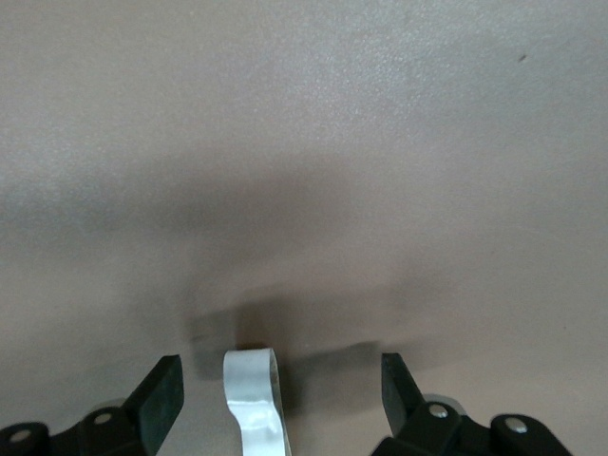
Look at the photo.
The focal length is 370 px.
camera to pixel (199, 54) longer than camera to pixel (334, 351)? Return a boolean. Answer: False
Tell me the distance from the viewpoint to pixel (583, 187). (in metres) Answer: It's roughly 0.140 m from the lens.
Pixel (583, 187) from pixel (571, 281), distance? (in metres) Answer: About 0.039 m, straight-line.
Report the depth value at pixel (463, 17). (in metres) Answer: Around 0.123 m.
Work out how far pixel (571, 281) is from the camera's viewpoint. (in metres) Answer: Somewhere near 0.150 m.
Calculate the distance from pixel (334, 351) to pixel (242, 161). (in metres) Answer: About 0.086 m.
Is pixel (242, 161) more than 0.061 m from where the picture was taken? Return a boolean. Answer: True
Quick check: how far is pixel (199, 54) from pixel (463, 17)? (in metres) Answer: approx 0.090 m
